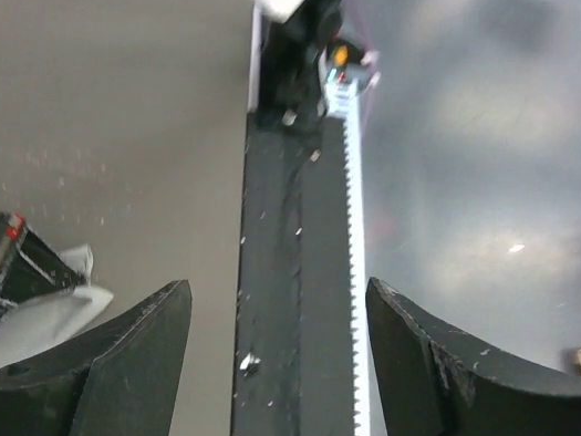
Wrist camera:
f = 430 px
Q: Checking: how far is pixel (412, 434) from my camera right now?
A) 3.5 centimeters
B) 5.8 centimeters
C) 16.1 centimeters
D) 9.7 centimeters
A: D
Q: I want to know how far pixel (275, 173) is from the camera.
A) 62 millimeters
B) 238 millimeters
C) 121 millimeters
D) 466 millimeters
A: D
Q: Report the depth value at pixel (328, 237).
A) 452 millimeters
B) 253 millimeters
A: A
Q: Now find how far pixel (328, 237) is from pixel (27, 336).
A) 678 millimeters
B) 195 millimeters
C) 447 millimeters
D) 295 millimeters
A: D
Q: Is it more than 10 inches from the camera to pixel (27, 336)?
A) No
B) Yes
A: B
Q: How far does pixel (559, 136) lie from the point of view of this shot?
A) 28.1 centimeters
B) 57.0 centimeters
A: B
